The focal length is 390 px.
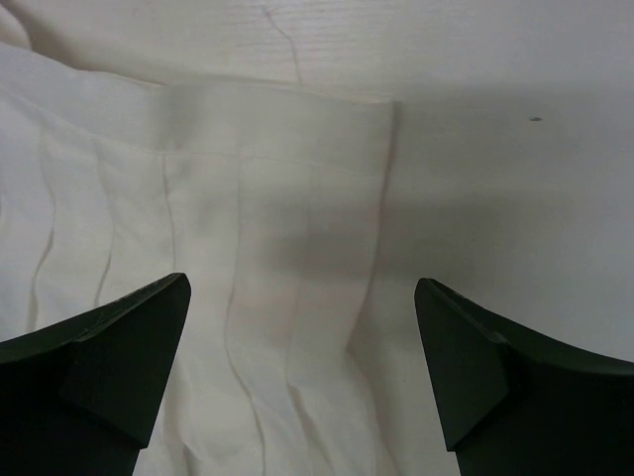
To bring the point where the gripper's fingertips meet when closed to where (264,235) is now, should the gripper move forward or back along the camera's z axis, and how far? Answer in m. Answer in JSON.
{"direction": "forward", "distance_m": 0.073}

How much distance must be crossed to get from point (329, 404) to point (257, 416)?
64 mm

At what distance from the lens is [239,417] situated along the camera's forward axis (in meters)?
0.307

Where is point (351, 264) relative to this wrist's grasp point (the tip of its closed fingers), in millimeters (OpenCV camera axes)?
(25, -4, 70)

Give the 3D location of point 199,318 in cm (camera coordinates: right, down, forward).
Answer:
(-8.1, 5.2, 26.4)

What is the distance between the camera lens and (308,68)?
17.7cm

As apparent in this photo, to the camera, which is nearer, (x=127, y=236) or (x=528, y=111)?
(x=528, y=111)

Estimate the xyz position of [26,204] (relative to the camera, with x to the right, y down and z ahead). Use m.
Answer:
(-0.189, -0.024, 0.247)

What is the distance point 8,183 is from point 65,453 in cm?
23.2

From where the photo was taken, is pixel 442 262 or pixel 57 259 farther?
pixel 57 259

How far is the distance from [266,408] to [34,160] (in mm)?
229

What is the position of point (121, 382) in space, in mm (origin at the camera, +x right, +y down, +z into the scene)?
(-52, 37, 100)

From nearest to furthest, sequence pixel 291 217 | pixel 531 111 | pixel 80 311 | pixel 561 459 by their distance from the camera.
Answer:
pixel 561 459 → pixel 531 111 → pixel 291 217 → pixel 80 311

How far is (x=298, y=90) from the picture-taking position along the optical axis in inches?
7.18

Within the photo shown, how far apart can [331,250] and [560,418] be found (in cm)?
16.0

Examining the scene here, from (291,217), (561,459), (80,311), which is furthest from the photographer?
(80,311)

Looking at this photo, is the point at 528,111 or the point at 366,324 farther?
the point at 366,324

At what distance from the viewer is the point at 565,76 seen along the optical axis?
15.8 cm

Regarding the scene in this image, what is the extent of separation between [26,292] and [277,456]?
9.29 inches

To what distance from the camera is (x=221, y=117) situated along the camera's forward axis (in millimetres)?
196

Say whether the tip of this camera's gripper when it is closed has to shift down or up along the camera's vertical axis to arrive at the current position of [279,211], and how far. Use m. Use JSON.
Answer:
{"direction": "up", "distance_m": 0.034}

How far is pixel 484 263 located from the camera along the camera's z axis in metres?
0.203

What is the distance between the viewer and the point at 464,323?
0.103 m

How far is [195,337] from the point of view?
10.78 inches

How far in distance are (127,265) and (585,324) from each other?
0.911 feet

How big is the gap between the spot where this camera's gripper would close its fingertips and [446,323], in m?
0.056

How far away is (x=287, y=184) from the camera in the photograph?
206 millimetres
